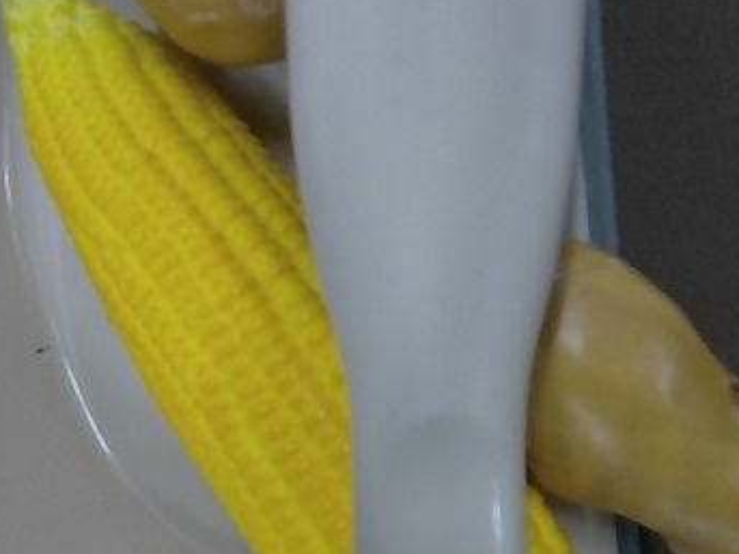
From this vantage point, how far off is the surface at [563, 18] (centimetres)? approx. 13 cm
need distance the surface at [65, 139] to the surface at [216, 76]
Measure in centimetres. approx. 3 cm
Not the pixel distance, the real one: how far is the surface at [253, 509] from the surface at [375, 236] (centimetres)? approx. 7 cm
Assess if the surface at [548, 522] is at a larger distance from the camera than the surface at [216, 76]. Write 1 for yes and 0 for no. 0
which is deeper the surface at [375, 236] or the surface at [65, 139] the surface at [65, 139]
Estimate how far from the lens the surface at [253, 509] is. Measure in centimetres. approx. 18 cm
